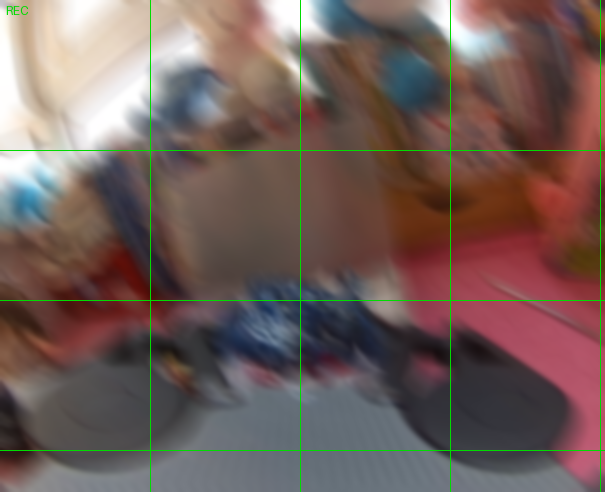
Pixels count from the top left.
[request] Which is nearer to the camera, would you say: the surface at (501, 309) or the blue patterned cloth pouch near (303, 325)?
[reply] That's the blue patterned cloth pouch near (303, 325).
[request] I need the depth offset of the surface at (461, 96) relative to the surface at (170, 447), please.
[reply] Looks like 24.8 cm.
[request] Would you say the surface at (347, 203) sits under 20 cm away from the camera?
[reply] no
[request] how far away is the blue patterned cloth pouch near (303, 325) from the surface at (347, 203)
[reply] Estimated: 23.5 cm.
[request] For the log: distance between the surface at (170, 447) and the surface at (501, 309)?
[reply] About 30.9 cm apart.
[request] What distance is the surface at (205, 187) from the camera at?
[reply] About 37.7 cm.
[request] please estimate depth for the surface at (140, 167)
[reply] Estimated at 37.4 cm.
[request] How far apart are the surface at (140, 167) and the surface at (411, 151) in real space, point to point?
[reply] Estimated: 40.8 cm.
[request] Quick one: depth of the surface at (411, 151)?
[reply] 37.2 cm or so.
